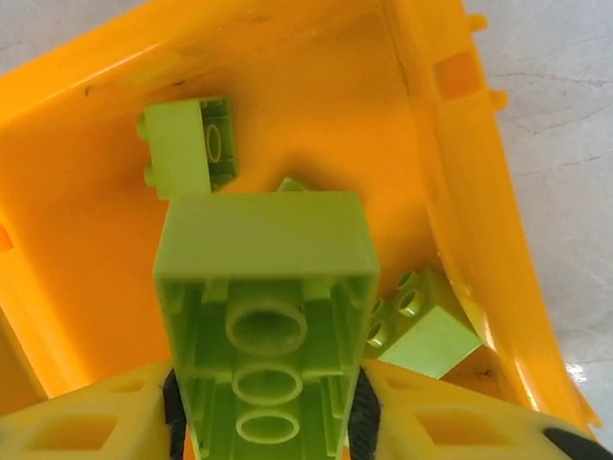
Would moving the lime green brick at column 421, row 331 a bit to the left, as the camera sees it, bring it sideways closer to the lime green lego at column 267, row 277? yes
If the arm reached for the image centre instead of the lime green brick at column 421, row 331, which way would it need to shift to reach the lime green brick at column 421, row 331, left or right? right
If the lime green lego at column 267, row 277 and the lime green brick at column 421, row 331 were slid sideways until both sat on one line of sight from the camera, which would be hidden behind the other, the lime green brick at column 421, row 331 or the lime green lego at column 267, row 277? the lime green brick
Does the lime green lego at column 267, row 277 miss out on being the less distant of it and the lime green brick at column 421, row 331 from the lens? no
